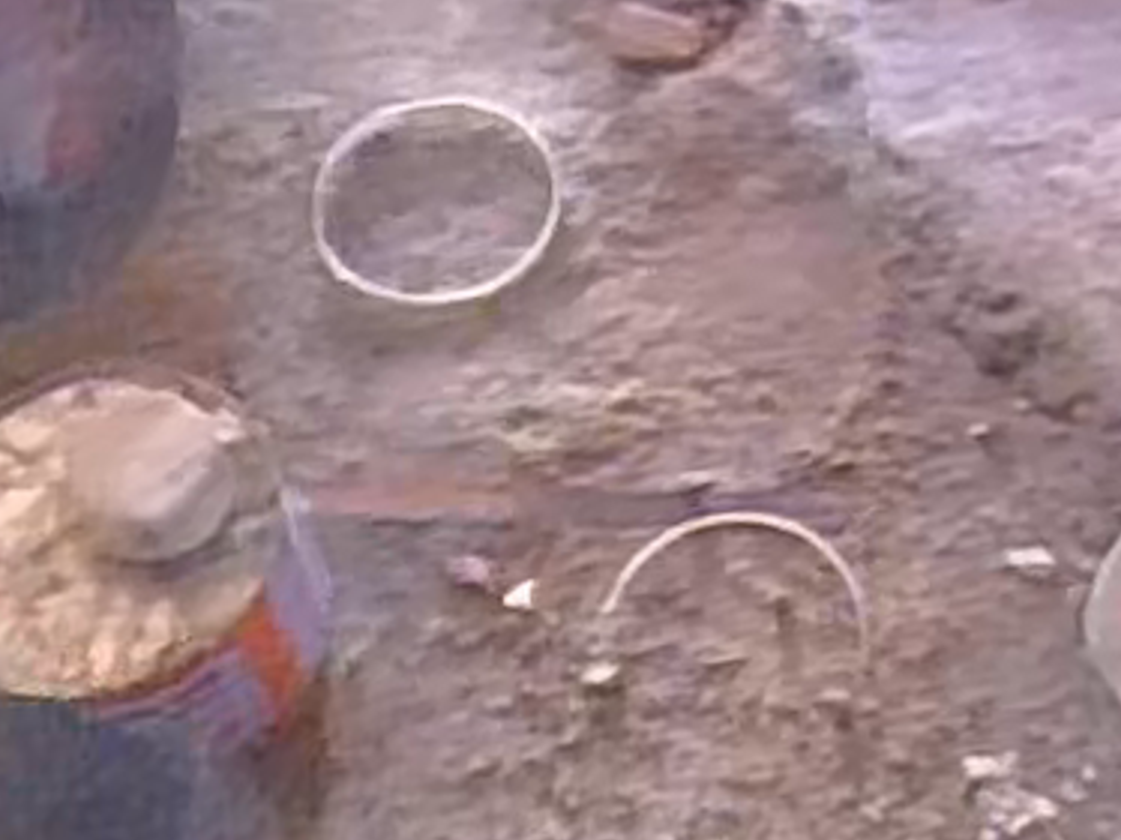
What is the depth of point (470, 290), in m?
0.732
